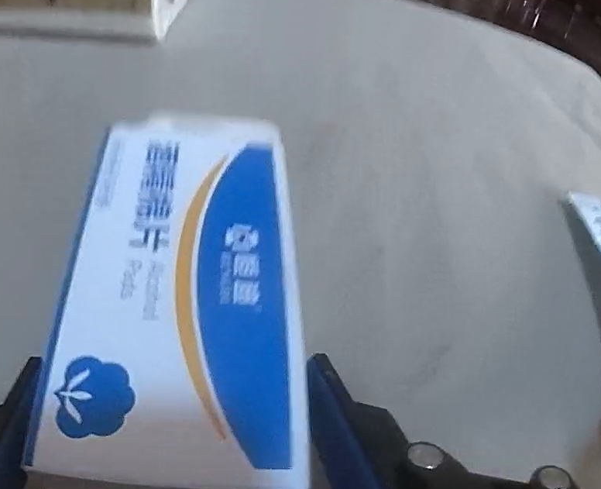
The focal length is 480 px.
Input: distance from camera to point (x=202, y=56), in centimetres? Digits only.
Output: 22.4
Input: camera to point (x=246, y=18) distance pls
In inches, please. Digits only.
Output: 10.4
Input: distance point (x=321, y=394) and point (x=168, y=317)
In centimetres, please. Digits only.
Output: 3.7
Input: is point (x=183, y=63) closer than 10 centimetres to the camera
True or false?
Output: False.
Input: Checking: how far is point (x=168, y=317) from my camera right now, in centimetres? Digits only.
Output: 9.6
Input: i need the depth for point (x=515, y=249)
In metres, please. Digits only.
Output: 0.180
